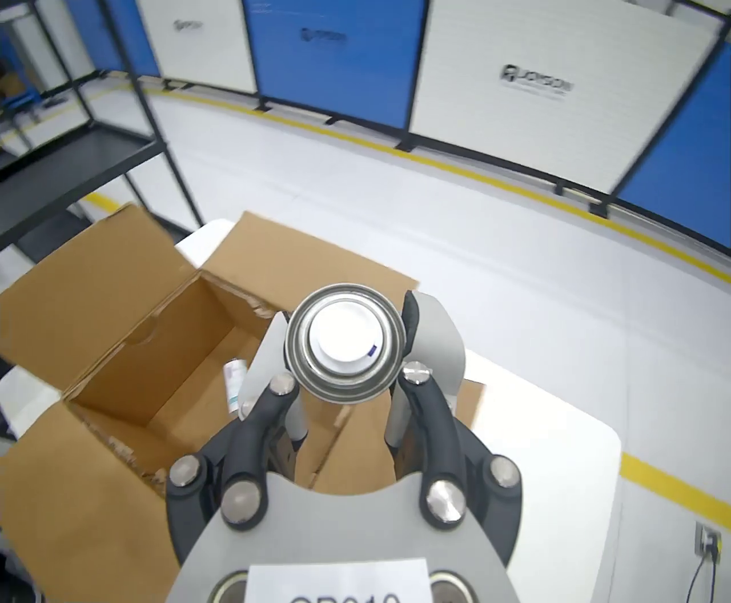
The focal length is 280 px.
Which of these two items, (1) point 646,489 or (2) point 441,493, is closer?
(2) point 441,493

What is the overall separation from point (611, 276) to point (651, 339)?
0.400 meters

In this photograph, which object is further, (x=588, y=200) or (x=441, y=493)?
(x=588, y=200)

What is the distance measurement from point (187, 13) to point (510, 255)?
3279mm

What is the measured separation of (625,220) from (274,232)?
2465 millimetres

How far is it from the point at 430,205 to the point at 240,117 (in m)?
1.922

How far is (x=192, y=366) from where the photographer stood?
1.553ft

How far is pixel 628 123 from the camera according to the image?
4.897 feet

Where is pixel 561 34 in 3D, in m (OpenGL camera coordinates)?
(1.129, 1.495, -1.365)

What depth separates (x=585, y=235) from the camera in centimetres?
169.8

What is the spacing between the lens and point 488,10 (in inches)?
56.83

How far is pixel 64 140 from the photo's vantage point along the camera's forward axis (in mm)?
673

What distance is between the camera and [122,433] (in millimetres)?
334

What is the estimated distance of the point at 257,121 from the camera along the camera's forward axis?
2.343 meters

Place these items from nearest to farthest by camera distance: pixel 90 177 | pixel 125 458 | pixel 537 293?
pixel 125 458
pixel 90 177
pixel 537 293

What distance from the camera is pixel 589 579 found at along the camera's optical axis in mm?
331

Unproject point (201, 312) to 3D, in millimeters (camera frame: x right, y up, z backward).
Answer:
(-255, -18, -446)

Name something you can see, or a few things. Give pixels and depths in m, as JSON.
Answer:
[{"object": "box", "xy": [115, 354], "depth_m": 0.344}]
